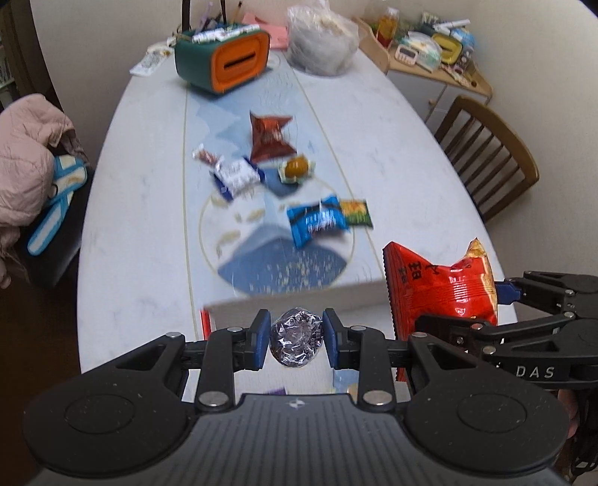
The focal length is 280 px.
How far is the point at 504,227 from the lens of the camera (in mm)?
1002

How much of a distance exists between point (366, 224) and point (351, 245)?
0.050 m

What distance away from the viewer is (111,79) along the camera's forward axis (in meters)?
0.799

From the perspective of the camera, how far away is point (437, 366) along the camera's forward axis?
0.069 metres

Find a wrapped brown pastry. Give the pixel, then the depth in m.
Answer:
(295,168), 0.469 m

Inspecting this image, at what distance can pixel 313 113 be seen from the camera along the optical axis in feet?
1.936

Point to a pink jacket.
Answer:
(26, 157)

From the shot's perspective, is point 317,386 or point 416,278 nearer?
point 416,278

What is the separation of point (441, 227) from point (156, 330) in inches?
20.76

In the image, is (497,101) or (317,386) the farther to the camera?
(497,101)

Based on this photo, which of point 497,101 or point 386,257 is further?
point 497,101

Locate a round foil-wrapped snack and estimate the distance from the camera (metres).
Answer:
(295, 342), 0.146 metres

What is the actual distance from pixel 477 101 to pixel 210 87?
3.128ft

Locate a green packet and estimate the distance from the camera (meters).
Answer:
[357, 213], 0.463 meters

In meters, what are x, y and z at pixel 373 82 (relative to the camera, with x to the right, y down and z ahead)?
(0.234, -0.508, 0.718)

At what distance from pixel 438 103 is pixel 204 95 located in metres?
0.895

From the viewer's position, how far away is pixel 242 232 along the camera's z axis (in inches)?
16.82

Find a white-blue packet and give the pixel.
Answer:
(236,176)

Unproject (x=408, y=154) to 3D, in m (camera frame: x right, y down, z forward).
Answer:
(0.258, -0.219, 0.580)

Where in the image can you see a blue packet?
(318,222)

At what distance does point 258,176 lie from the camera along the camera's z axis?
0.462 m

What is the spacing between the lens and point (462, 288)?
15.7 centimetres

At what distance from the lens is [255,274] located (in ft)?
1.314
